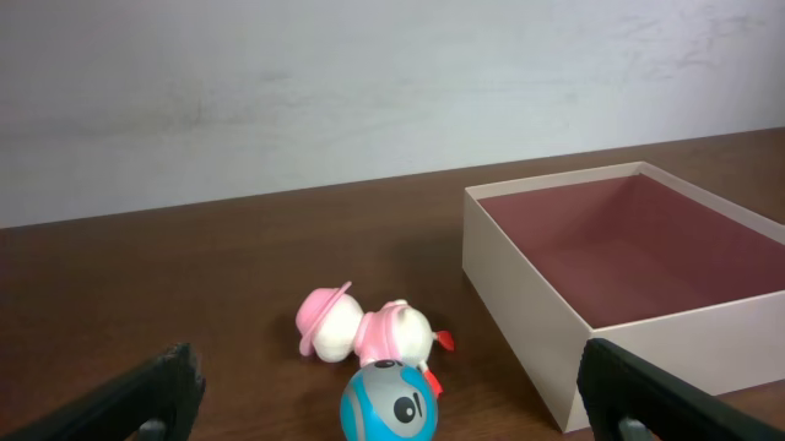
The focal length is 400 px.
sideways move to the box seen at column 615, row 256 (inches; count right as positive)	9
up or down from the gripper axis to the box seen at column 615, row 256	down
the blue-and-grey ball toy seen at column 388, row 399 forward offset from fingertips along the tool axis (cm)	8
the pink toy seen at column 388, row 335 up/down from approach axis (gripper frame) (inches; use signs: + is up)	-5
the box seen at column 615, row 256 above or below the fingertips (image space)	above
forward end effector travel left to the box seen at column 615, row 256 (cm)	28
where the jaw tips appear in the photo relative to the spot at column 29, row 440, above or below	above
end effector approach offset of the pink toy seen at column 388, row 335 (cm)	15
